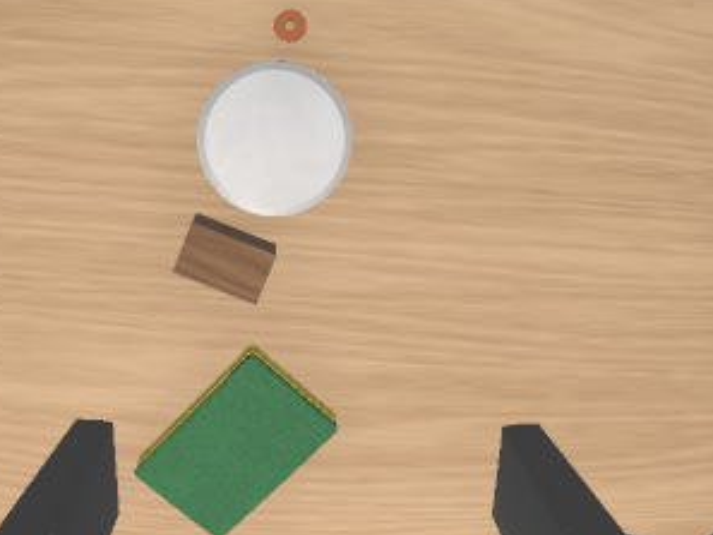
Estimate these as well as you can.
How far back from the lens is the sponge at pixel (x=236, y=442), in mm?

503 millimetres.

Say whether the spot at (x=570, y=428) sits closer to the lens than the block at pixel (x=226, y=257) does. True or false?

False.

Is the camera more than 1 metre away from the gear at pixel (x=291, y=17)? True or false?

False.

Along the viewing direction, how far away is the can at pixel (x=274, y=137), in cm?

37.6 centimetres.

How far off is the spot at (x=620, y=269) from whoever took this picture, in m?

0.528 metres.

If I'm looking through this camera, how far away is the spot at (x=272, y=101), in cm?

37.2 centimetres.

